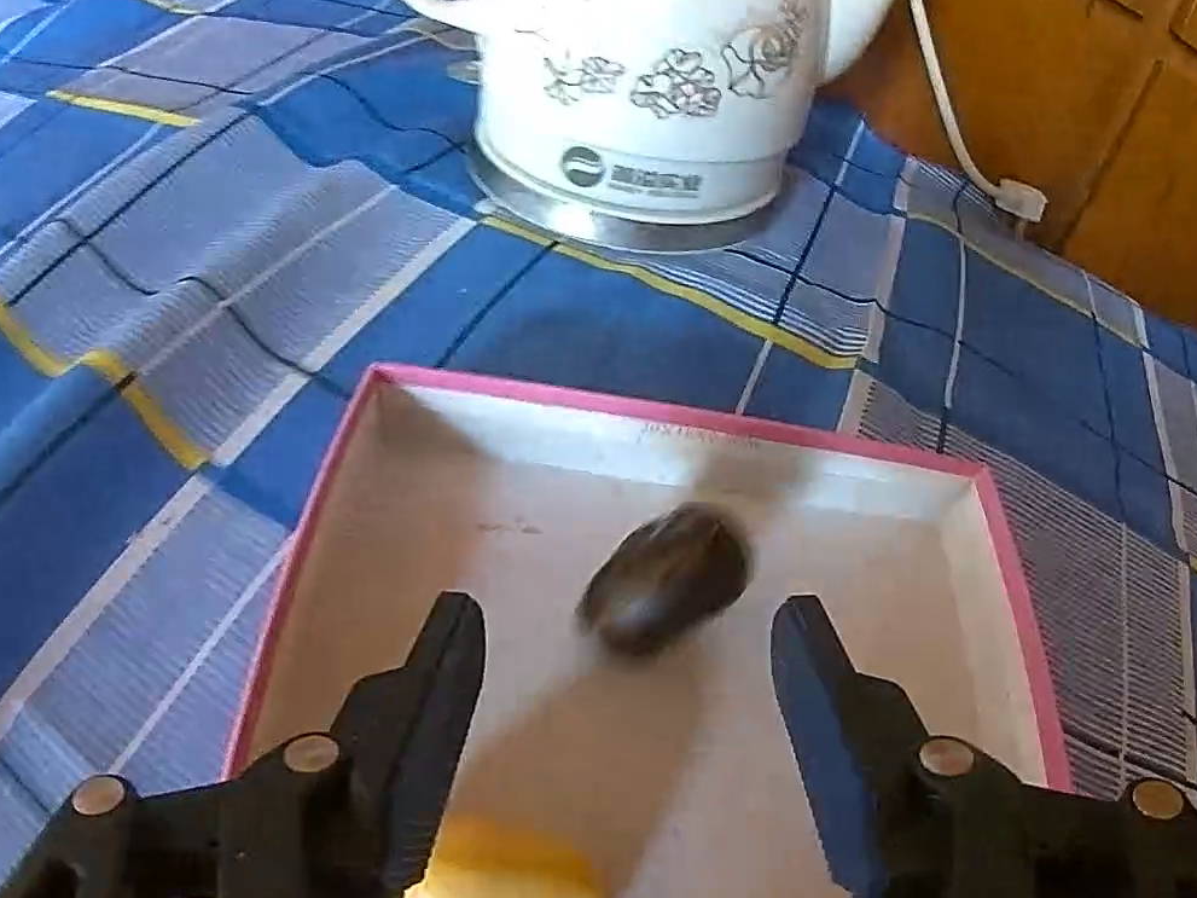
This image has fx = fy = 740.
What is the real-world size of the dark round fruit at its longest?
=> 1.9 inches.
Checking: how far is the pink-rimmed tray from my camera right now?
=> 7.9 inches.
Please compute the straight-line distance between the white kettle at x=644, y=34 and the dark round fruit at x=664, y=584.
=> 7.4 inches.
camera to the white kettle distance pls
=> 9.5 inches.
checking depth order, the blue checked tabletop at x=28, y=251 or the dark round fruit nearer the camera?
=> The dark round fruit.
